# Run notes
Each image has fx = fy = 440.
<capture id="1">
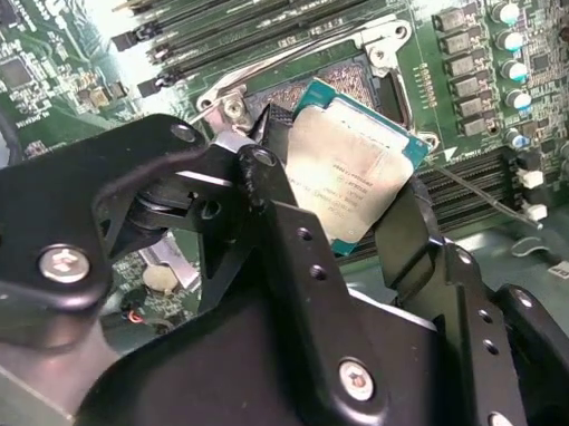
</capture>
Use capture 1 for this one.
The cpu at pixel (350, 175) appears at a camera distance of 15 centimeters.
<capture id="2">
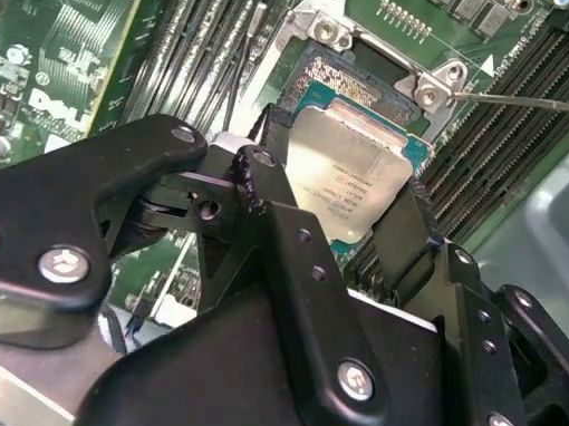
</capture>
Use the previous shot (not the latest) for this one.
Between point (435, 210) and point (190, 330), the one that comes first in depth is point (190, 330).
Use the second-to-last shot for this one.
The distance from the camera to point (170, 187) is 10 centimeters.
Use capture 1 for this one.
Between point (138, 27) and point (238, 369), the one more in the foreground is point (238, 369).
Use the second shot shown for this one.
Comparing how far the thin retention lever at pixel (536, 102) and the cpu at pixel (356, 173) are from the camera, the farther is the cpu.
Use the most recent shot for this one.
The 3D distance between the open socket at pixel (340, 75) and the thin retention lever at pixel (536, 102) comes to 7 centimeters.
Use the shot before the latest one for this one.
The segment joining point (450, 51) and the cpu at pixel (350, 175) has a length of 9 centimeters.
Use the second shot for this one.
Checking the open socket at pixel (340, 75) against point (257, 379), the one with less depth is point (257, 379).
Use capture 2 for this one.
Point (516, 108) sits 17 centimeters from the camera.
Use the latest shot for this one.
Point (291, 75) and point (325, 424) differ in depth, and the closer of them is point (325, 424).
